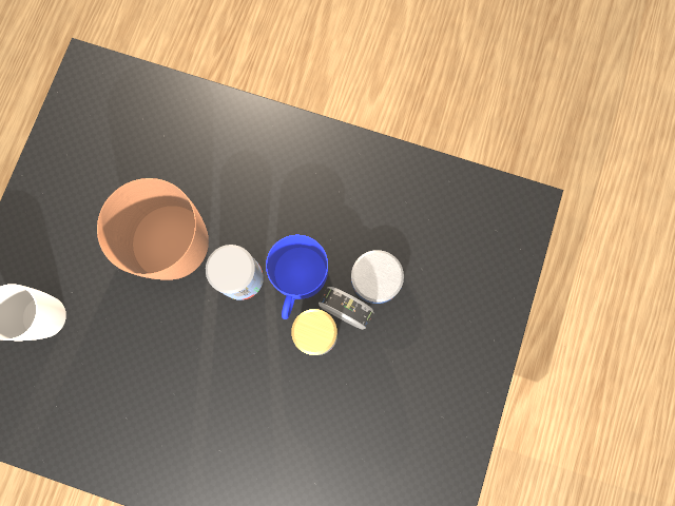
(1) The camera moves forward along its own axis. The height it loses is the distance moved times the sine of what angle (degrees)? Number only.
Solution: 80
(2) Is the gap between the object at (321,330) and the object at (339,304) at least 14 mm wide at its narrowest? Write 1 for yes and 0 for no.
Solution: 0
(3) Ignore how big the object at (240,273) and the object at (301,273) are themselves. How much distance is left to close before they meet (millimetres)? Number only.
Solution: 15
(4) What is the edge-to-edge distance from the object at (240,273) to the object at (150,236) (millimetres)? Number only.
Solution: 26
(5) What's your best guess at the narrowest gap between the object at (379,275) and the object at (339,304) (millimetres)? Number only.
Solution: 11
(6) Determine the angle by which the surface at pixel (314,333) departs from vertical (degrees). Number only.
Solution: 90
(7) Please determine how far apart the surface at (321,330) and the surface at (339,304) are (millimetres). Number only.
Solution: 62
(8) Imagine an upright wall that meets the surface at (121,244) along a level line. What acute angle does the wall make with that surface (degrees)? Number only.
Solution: 5
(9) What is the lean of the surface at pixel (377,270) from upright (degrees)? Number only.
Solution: 90
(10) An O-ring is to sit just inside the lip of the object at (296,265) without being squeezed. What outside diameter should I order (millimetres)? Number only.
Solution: 92
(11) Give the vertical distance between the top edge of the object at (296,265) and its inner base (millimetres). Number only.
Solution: 82
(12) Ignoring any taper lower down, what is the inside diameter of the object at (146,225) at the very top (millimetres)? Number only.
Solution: 143
